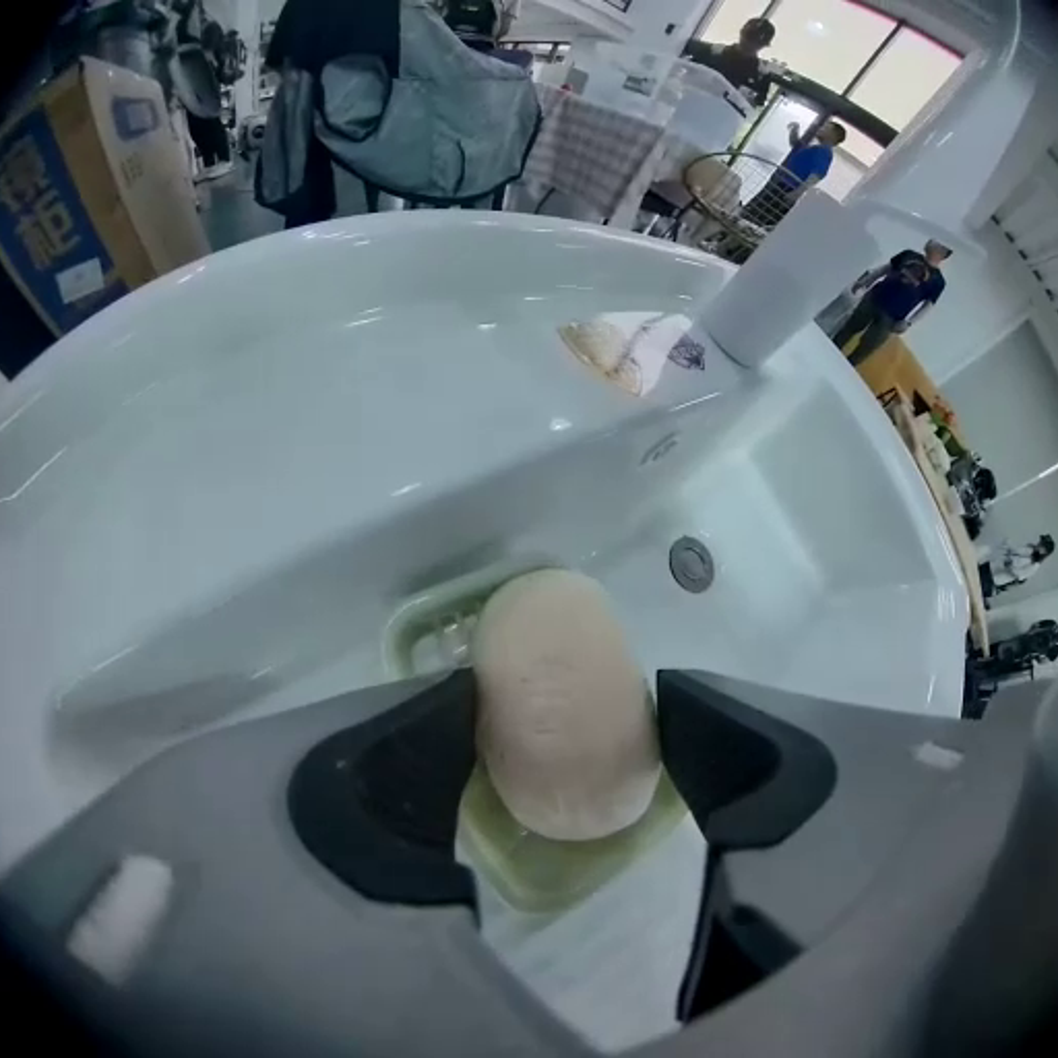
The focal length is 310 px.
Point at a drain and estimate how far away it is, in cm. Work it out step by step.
Location: (691, 563)
Edges: (692, 538), (692, 592)
Size in pixels = 592 - 538 = 54 px
Real size ≈ 5.8 cm
Depth = focal length * real size / size in pixels = 310 * 5.8 / 54 = 33.3 cm
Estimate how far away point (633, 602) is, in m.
0.285
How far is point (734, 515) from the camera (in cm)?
35.8
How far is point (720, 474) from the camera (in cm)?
37.0
